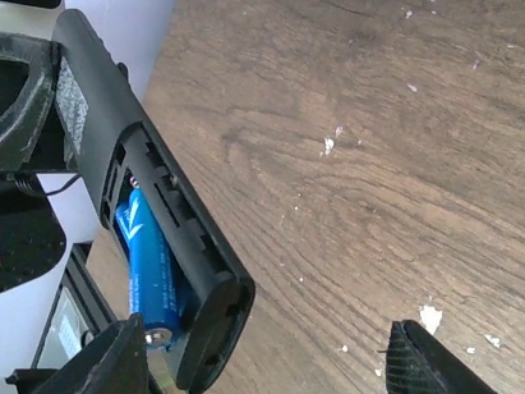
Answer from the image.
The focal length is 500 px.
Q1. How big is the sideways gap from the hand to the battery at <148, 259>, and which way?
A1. left: 3.2cm

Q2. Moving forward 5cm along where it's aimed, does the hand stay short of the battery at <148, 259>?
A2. no

